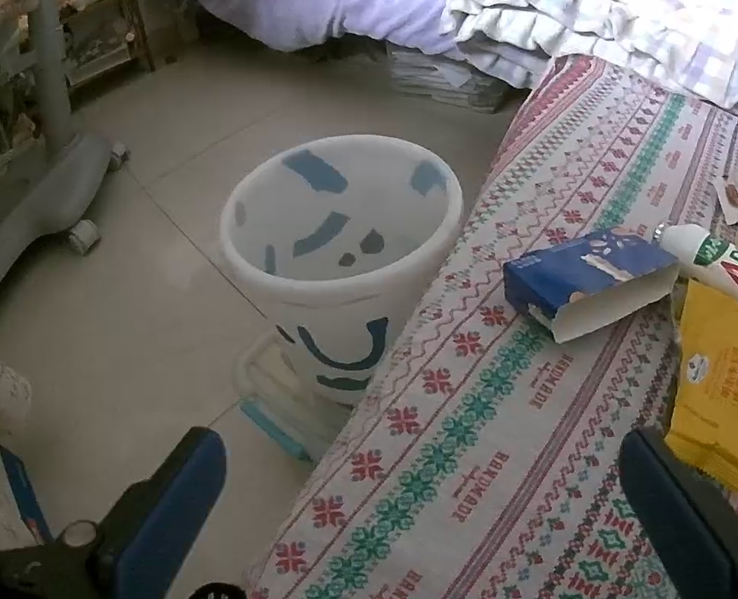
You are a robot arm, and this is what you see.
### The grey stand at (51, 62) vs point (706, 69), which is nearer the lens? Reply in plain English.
Measured from the camera, the closer of the grey stand at (51, 62) and point (706, 69) is point (706, 69).

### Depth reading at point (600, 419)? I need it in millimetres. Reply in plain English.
The depth at point (600, 419) is 214 millimetres.

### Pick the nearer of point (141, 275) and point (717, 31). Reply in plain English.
From the camera's viewpoint, the closer of point (141, 275) and point (717, 31) is point (717, 31).

